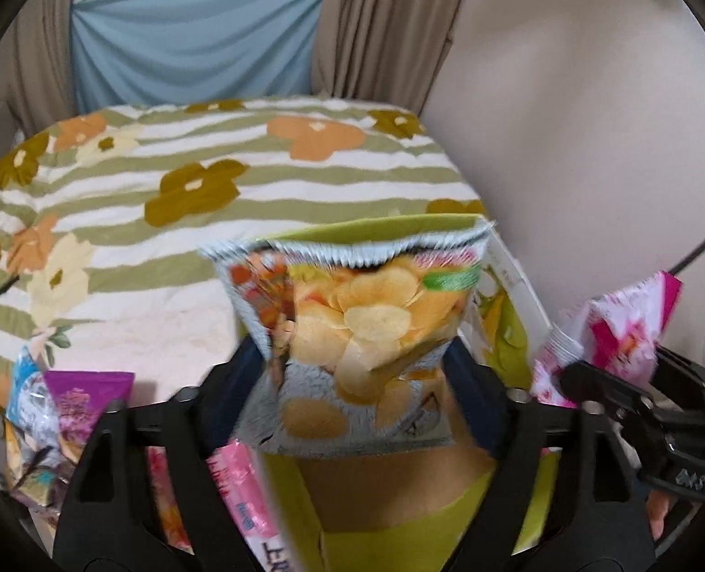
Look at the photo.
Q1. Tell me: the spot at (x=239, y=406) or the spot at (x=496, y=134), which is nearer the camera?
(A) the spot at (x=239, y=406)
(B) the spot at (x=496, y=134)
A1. (A)

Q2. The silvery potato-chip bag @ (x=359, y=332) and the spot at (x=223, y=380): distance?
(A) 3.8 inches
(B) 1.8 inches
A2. (B)

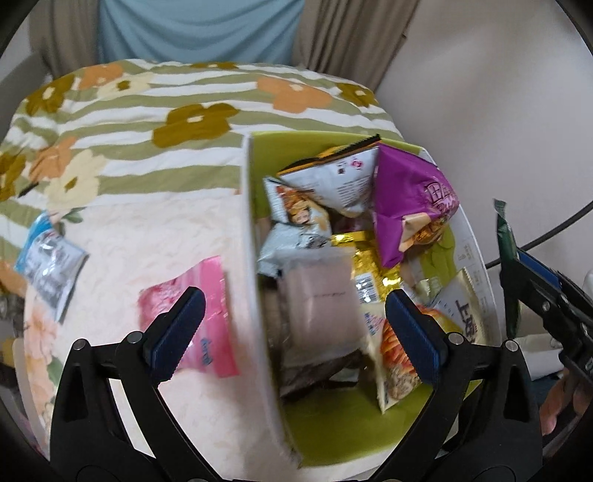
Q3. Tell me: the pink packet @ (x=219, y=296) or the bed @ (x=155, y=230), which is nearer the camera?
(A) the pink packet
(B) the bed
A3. (A)

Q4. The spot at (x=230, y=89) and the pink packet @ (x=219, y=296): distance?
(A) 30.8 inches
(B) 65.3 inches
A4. (A)

